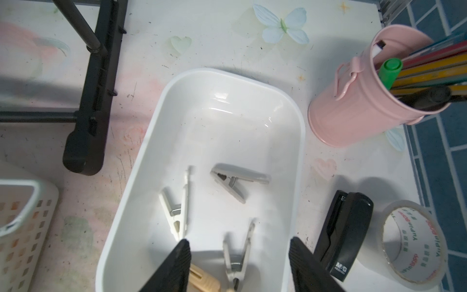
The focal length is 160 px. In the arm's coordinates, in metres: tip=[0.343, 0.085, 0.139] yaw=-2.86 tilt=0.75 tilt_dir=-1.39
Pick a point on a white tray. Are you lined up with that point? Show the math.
White tray: pixel (224, 118)
Spot straight below the gripper: (228, 221)
Gap right in the picture: about -0.008 m
Gap up in the picture: about 0.132 m
Picture right, in the arm's axes = (cos(yaw), sin(yaw)) = (cos(-2.86), sin(-2.86)) = (-0.961, -0.278)
Picture up, in the arm's axes = (-sin(yaw), cos(yaw)) = (0.278, -0.961)
Move = gap right * picture right + gap up * picture up = -0.008 * (-0.961, -0.278) + 0.132 * (0.278, -0.961) = (0.044, -0.125) m
Target = tip + move = (0.343, 0.085) + (0.044, -0.125) = (0.387, -0.040) m
Distance to move = sqrt(0.044^2 + (-0.125)^2) = 0.133 m
Lined up (within 0.02 m)? 0.133 >= 0.02, so no
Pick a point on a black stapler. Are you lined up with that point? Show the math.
Black stapler: pixel (344, 230)
Spot straight below the gripper: (228, 221)
Gap right in the picture: about 0.138 m
Gap up in the picture: about -0.008 m
Picture right, in the arm's axes = (cos(yaw), sin(yaw)) = (cos(-2.86), sin(-2.86)) = (-0.961, -0.278)
Picture up, in the arm's axes = (-sin(yaw), cos(yaw)) = (0.278, -0.961)
Move = gap right * picture right + gap up * picture up = 0.138 * (-0.961, -0.278) + (-0.008) * (0.278, -0.961) = (-0.135, -0.031) m
Target = tip + move = (0.343, 0.085) + (-0.135, -0.031) = (0.208, 0.054) m
Distance to move = sqrt((-0.135)^2 + (-0.031)^2) = 0.139 m
Lined up (within 0.02 m)? 0.139 >= 0.02, so no
